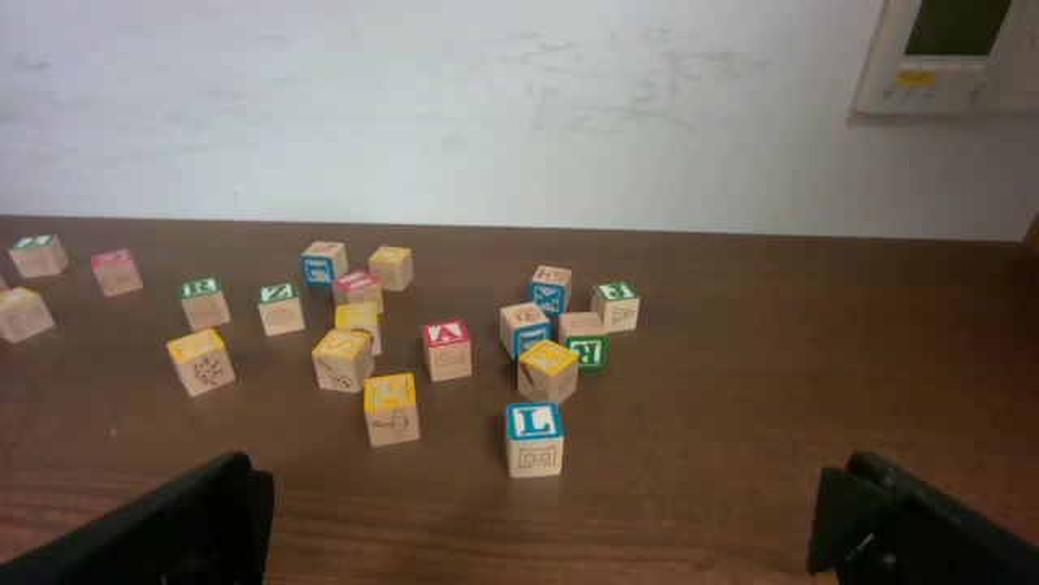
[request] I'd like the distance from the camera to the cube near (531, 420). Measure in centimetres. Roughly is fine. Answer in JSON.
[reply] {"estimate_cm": 30}
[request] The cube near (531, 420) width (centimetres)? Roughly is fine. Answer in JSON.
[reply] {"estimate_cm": 3}
